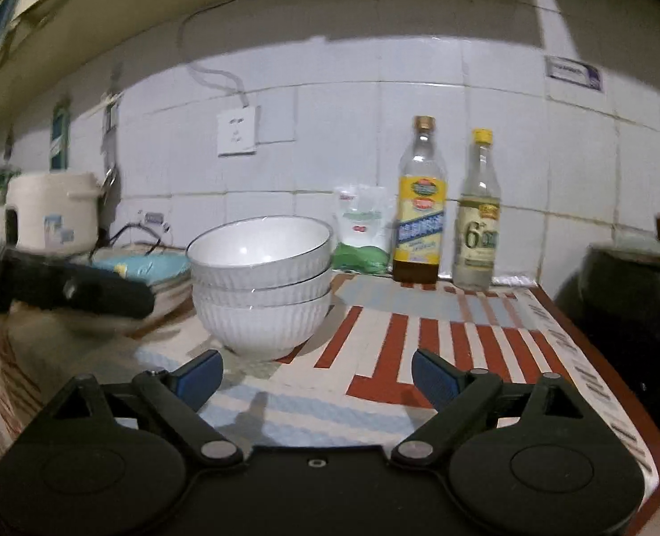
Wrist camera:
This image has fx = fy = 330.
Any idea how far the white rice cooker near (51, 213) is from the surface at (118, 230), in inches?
roughly 9 inches
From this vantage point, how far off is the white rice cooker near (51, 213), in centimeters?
roughly 53 centimeters
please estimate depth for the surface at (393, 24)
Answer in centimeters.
roughly 47 centimeters
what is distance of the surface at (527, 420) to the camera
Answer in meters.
roughly 0.06 meters
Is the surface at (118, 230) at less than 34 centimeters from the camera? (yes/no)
no
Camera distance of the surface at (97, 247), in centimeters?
roughly 71 centimeters
